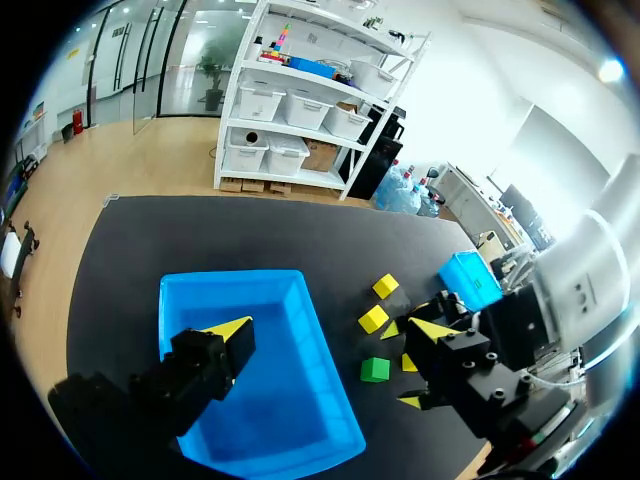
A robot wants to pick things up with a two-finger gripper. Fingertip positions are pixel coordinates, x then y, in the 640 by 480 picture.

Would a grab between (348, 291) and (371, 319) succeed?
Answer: No

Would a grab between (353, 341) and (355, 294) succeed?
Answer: No

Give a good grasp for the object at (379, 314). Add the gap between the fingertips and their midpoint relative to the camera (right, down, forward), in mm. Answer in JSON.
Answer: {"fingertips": [[364, 307], [376, 335]], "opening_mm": 51, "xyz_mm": [66, 124, 319]}

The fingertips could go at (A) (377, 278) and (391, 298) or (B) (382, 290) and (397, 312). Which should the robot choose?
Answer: A

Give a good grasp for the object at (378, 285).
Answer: [[377, 270], [389, 307]]

